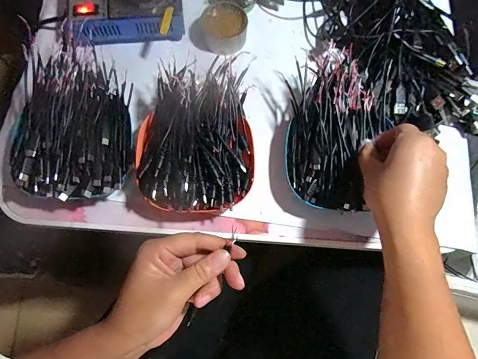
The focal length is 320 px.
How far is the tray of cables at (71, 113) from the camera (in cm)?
37.8
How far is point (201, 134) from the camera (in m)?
0.349
